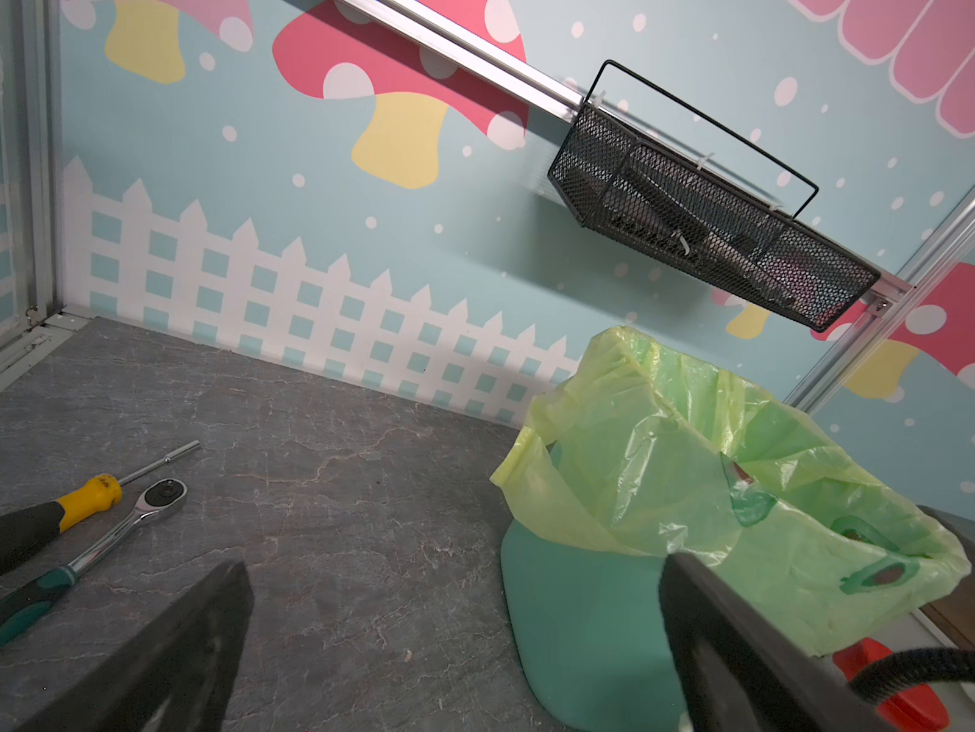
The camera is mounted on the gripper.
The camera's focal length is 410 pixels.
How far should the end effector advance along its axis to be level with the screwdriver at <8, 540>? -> 4.9 inches.
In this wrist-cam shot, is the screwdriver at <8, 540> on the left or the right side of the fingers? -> Left.
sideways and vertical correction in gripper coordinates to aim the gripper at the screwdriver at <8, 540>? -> Left 11.3 inches, then down 5.2 inches.
